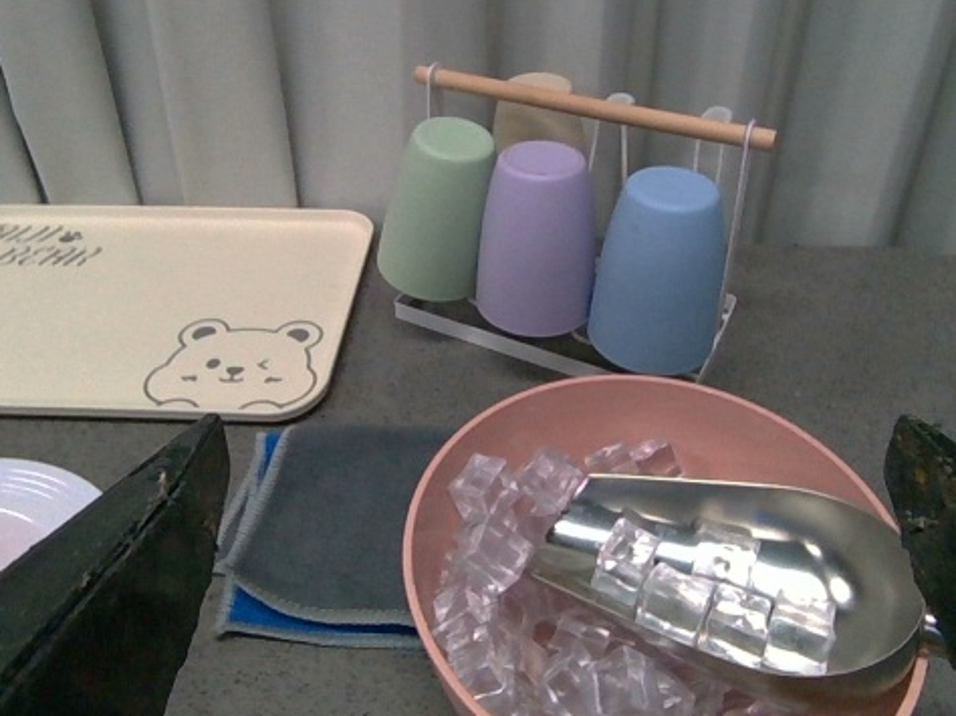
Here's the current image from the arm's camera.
Q1. From the camera's view, which way should the gripper move to reach the green cup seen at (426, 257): right or left?
A1. left

Q2. Would shoving the cloth seen at (309, 539) leftward bring it closer to the middle of the picture?
A2. no

Q3. From the camera's view, to sweep the green cup away from the gripper, do you sweep to the right?
A3. no

